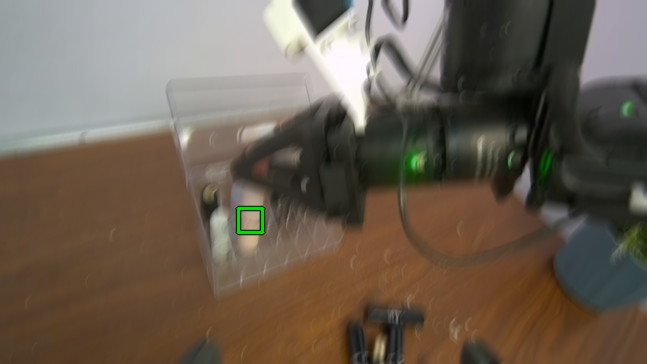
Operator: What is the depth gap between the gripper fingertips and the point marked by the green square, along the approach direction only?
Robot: Approximately 15.6 centimeters.
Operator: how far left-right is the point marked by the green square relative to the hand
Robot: 7.5 centimeters to the left.
